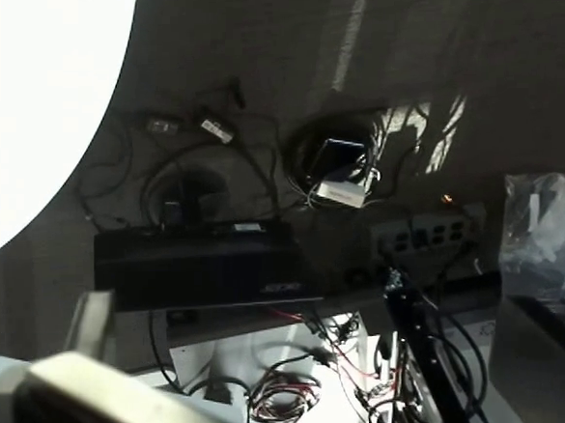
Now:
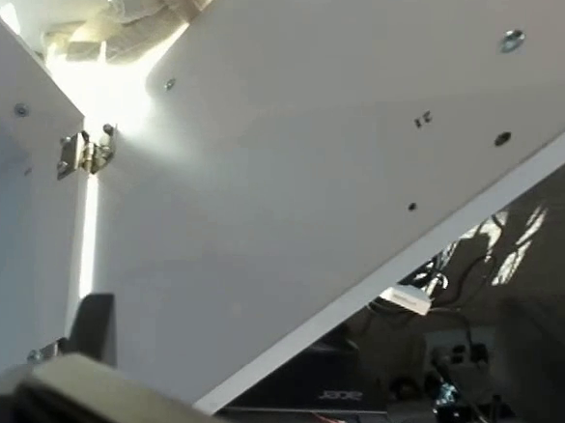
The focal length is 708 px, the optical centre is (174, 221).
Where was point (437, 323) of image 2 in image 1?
[380, 215]
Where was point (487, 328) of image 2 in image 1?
[427, 216]
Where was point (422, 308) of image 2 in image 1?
[358, 202]
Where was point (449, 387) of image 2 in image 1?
[397, 274]
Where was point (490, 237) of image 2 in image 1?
[417, 127]
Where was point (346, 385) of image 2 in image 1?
[287, 278]
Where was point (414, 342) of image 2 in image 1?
[361, 235]
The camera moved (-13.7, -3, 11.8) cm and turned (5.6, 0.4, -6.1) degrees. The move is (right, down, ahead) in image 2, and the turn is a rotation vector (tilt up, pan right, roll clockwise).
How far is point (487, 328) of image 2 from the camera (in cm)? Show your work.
In image 1: (427, 216)
Lens distortion: small
With the camera's turn undone = (427, 216) rotated by (-5.6, -0.4, 6.1) degrees = (418, 312)
Parallax in x = 418 - 487 = -69 px
Pixels from centre = 418 - 174 = 244 px
Depth = (focal length * move right - pixels from centre * move ahead) / parallax = (708 * (-13.7) - 244 * 11.8) / (-69) = (-9699.6 - 2879.2) / (-69) = -12578.8 / (-69) = 182.3 cm
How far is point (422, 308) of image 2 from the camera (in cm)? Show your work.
In image 1: (358, 202)
Lens distortion: small
With the camera's turn undone = (358, 202) rotated by (-5.6, -0.4, 6.1) degrees = (351, 291)
Parallax in x = 351 - 422 = -71 px
Pixels from centre = 351 - 174 = 177 px
Depth = (focal length * move right - pixels from centre * move ahead) / parallax = (708 * (-13.7) - 177 * 11.8) / (-71) = (-9699.6 - 2088.6) / (-71) = -11788.2 / (-71) = 166.0 cm
